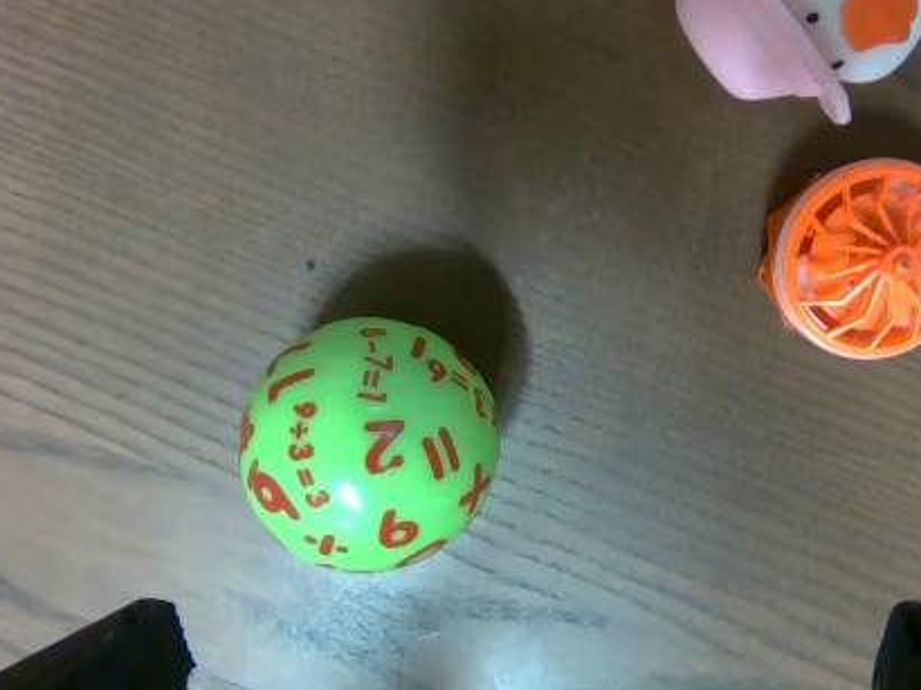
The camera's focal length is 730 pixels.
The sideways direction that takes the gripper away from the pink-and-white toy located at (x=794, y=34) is left.
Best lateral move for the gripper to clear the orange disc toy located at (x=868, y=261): left.
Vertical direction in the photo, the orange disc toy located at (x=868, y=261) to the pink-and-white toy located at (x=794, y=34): up.
